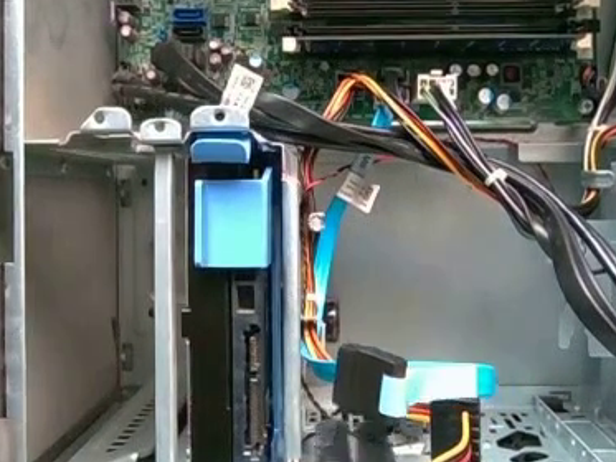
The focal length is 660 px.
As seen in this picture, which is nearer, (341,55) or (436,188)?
(341,55)

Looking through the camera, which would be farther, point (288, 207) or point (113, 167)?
point (113, 167)

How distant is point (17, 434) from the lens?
0.190 meters

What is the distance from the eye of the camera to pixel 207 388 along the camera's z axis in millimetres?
201

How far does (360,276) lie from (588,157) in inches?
5.10

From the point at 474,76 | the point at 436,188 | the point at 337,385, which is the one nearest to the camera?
the point at 337,385

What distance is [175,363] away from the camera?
203 mm

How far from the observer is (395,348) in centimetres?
35.5

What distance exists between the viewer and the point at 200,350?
0.659 feet

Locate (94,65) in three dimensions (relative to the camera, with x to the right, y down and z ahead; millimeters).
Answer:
(-99, -77, 300)

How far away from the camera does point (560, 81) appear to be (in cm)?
32.7

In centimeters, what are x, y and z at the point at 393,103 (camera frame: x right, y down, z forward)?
(3.8, -5.6, 28.5)

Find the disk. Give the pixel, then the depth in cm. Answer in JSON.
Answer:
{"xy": [233, 335], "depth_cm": 20.0}

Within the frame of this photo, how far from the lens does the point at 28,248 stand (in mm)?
244

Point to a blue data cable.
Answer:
(367, 380)

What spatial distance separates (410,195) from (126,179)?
15.2 centimetres

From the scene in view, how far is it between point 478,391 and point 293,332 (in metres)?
0.064

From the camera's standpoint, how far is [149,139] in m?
0.192

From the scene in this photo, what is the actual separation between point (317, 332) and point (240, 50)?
152 millimetres
